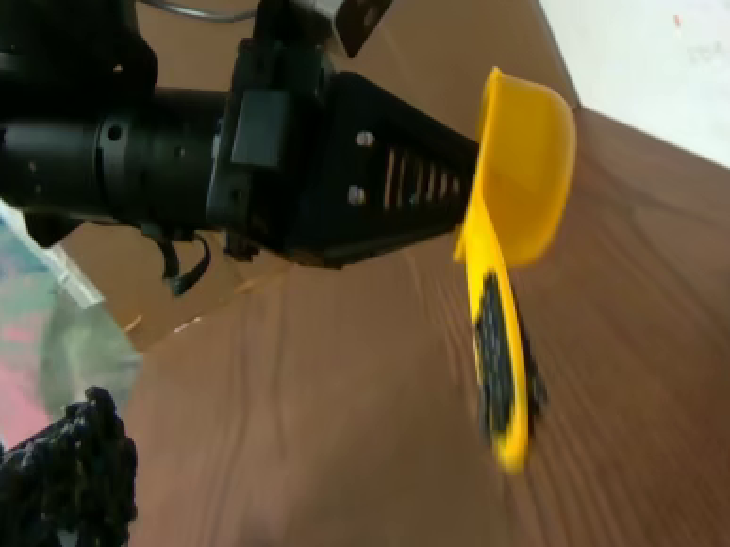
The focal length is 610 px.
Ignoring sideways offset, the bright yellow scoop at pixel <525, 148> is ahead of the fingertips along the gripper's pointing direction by 0.106 meters.
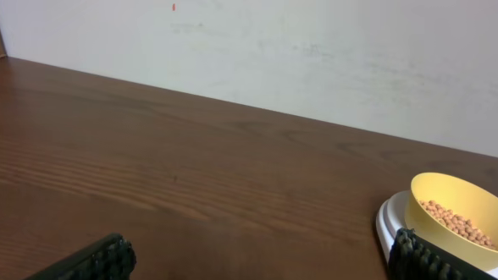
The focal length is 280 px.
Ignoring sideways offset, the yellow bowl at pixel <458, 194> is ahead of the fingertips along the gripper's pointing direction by 0.210 meters.
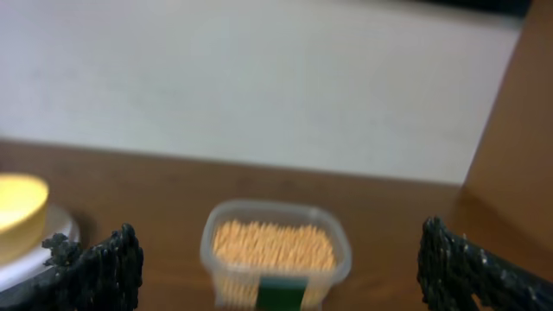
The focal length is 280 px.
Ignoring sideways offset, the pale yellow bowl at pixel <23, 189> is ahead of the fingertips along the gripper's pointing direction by 0.197 meters.
